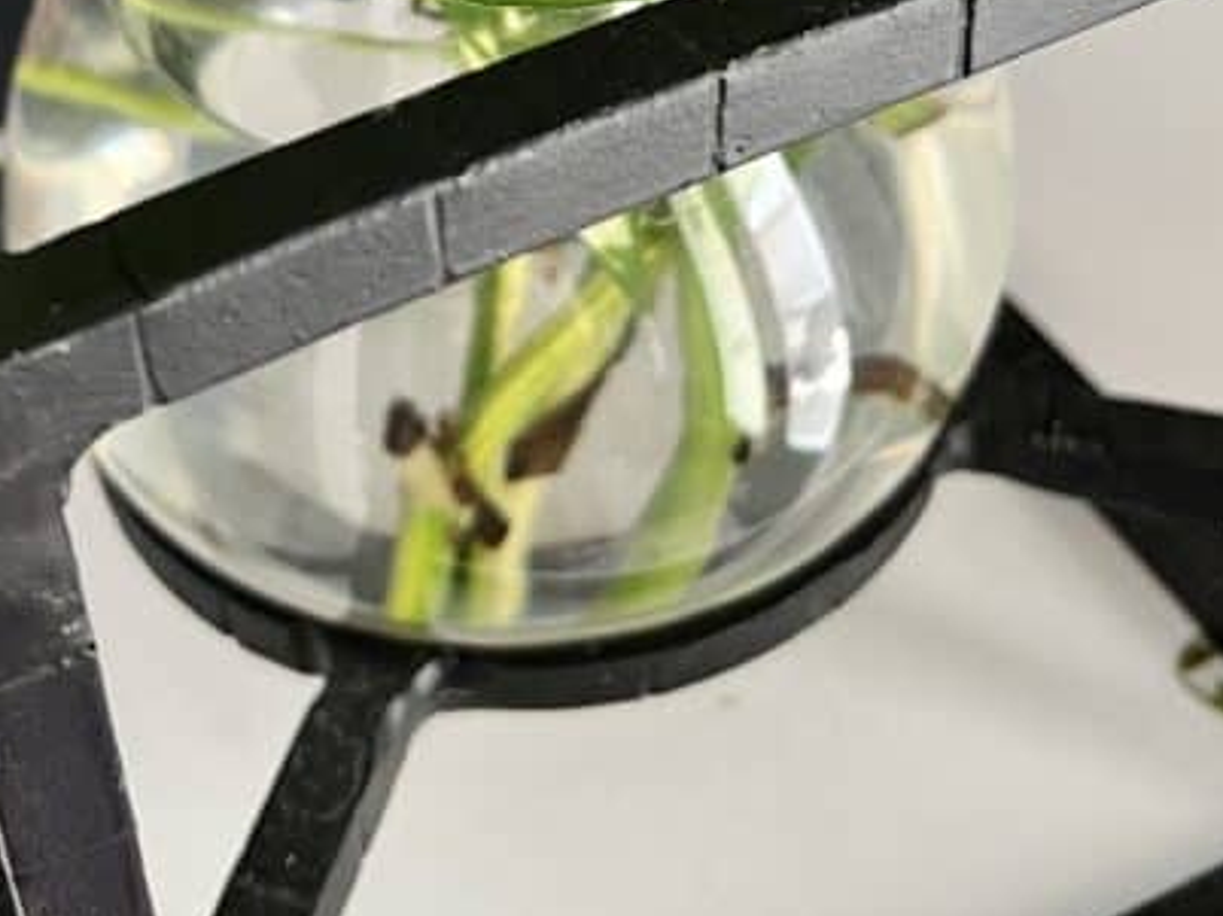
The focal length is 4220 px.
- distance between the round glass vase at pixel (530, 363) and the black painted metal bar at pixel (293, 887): 6.1 centimeters
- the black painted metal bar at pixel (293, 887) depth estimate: 44.9 centimeters
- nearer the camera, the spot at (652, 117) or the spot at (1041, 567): The spot at (652, 117)
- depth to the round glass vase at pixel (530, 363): 44.6 centimeters
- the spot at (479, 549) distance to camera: 46.2 centimeters
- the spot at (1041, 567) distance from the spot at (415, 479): 10.4 centimeters
